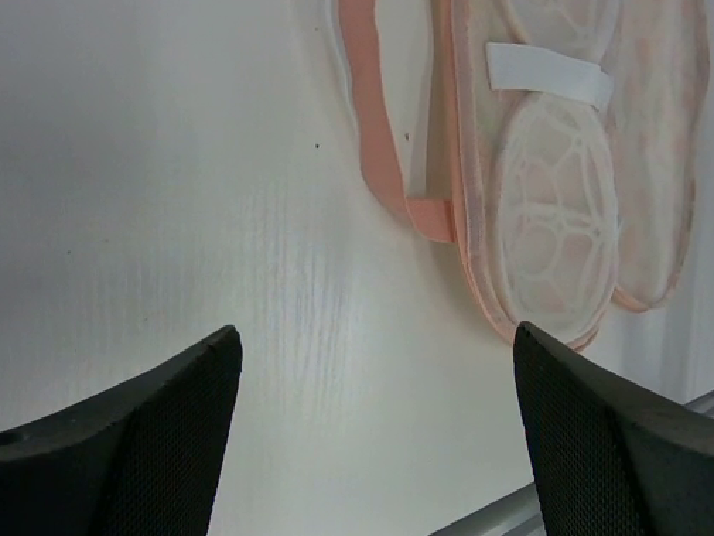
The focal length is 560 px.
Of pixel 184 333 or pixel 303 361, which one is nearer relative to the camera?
pixel 184 333

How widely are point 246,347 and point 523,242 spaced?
183 mm

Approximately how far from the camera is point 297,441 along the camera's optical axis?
0.23m

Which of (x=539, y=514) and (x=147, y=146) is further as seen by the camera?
(x=539, y=514)

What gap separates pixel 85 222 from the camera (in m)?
0.17

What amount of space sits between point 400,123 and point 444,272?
79 millimetres

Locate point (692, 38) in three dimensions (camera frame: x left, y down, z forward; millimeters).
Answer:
(-310, -212, 495)

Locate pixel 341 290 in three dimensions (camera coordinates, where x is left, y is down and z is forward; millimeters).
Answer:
(7, 10, 241)

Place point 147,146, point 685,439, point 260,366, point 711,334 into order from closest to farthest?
1. point 685,439
2. point 147,146
3. point 260,366
4. point 711,334

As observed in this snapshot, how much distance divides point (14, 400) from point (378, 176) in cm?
15.6

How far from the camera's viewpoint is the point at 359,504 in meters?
0.26

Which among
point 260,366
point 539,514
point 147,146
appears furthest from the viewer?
point 539,514

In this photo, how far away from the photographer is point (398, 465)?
0.896 feet

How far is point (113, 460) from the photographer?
0.08m

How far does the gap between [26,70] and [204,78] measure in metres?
0.05

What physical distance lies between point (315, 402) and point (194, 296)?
73 millimetres

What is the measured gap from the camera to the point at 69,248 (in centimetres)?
17.0

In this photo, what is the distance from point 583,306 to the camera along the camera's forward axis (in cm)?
33.9

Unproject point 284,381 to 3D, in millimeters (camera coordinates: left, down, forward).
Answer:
(29, 46, 225)

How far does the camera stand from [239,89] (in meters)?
0.20

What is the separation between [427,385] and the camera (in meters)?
0.28

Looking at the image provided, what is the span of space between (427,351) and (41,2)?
0.693 feet
